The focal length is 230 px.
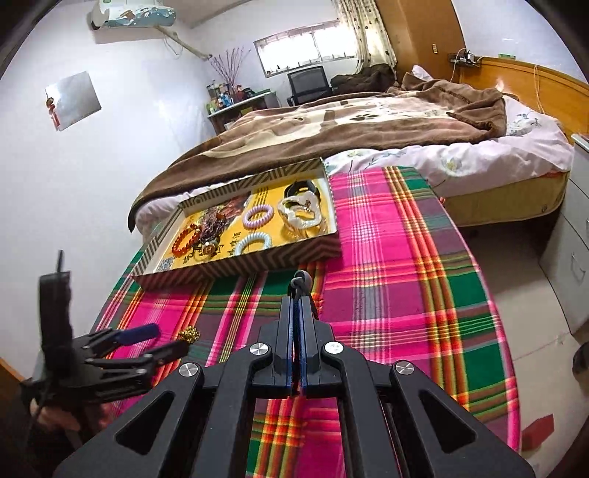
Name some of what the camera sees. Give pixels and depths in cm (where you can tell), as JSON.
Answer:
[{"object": "black cord necklace", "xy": [302, 280]}, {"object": "brown blanket", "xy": [350, 124], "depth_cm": 80.1}]

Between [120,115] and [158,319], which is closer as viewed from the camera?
[158,319]

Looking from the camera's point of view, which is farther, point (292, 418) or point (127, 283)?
point (127, 283)

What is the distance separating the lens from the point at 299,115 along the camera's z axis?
3.927 ft

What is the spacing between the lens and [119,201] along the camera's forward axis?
1205 mm

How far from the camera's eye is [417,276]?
19.9cm

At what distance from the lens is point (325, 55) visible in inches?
75.87

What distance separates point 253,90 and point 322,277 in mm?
2863

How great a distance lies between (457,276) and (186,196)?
30.12 inches

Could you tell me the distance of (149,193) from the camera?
74.6 centimetres

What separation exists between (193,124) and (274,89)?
3.503 ft

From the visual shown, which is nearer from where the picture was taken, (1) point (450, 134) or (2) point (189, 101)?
(1) point (450, 134)

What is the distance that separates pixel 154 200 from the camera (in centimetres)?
72.8

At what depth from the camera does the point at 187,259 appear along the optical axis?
0.336 metres

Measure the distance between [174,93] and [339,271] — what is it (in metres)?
2.428

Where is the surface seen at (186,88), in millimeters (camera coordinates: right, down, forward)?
(-1148, -1712, 1802)

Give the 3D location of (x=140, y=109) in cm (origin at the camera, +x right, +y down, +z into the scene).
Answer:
(-125.4, -113.2, 129.5)

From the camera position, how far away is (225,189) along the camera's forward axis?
448 mm
